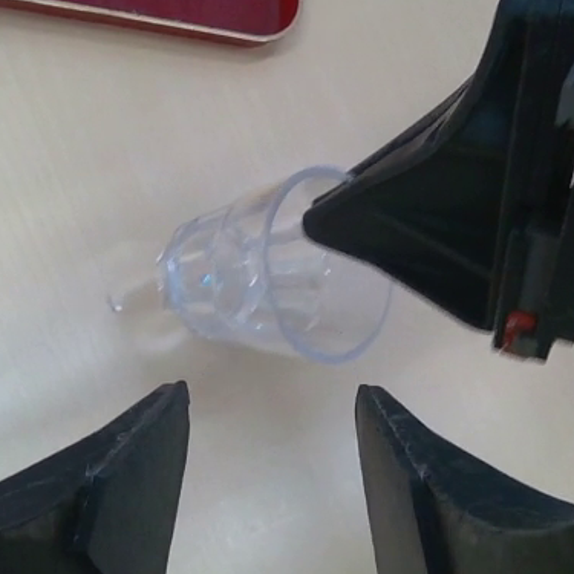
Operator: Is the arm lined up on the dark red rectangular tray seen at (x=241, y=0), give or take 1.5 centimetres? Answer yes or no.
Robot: No
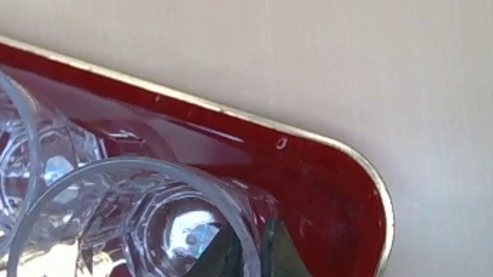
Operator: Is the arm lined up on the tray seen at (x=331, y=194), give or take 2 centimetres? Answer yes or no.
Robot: No
